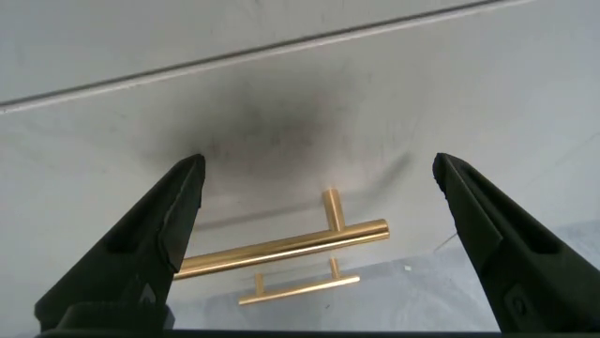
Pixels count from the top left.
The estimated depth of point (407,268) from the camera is 0.611 metres.
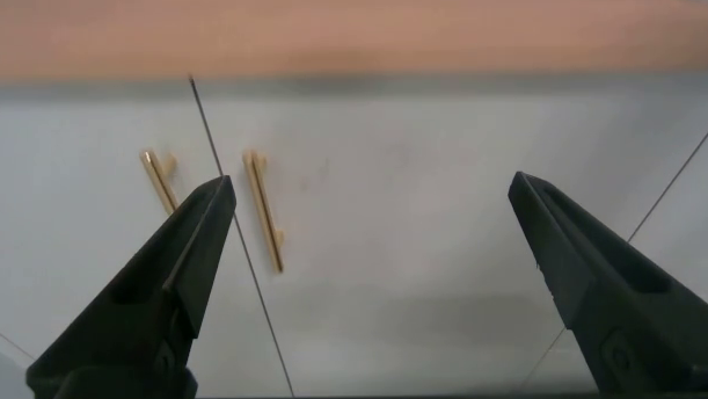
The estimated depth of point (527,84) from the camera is 0.278 metres.
